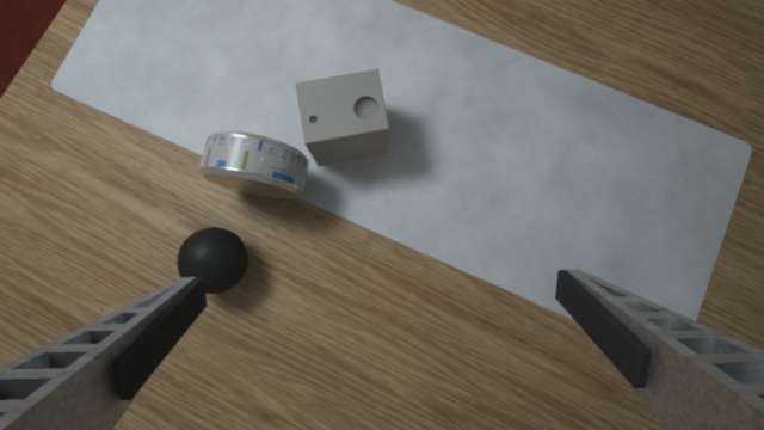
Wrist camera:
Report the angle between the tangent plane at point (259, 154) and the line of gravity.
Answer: 69 deg
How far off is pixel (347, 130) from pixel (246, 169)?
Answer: 8.3 cm
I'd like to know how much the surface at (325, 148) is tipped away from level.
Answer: 90 deg
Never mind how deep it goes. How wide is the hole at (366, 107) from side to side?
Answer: 2.0 cm
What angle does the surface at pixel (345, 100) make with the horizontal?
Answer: 0 deg
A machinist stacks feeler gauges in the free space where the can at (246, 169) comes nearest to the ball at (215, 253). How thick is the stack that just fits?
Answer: 3.7 cm
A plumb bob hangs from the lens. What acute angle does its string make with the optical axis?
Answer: 9 deg
